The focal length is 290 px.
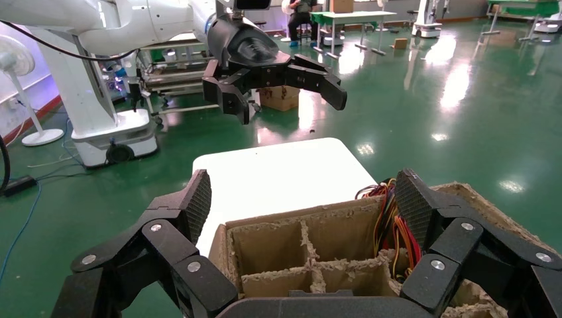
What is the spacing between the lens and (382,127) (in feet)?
6.847

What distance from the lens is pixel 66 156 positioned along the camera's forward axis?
189.0cm

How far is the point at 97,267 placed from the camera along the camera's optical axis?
83 millimetres

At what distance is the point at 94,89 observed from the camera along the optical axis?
1.471 m

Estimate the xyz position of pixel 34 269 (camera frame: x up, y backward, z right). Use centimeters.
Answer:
(-43.6, -115.7, -100.3)

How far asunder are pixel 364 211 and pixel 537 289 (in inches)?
14.28

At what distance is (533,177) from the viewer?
1537 mm

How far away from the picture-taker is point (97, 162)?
1736 millimetres

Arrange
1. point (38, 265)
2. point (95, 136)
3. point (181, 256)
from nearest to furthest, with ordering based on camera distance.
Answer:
1. point (181, 256)
2. point (38, 265)
3. point (95, 136)

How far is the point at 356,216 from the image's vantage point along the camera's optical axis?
1.432 ft

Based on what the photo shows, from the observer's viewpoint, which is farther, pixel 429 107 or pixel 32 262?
pixel 429 107

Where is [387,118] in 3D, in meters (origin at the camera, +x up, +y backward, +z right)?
(0.336, -2.203, 0.797)

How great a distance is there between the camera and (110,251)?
0.090 meters

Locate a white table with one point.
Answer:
(278, 172)

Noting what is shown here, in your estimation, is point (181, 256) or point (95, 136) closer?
point (181, 256)

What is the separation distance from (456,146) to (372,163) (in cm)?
59.6

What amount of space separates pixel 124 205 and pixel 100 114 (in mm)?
513

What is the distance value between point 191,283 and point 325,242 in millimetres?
394
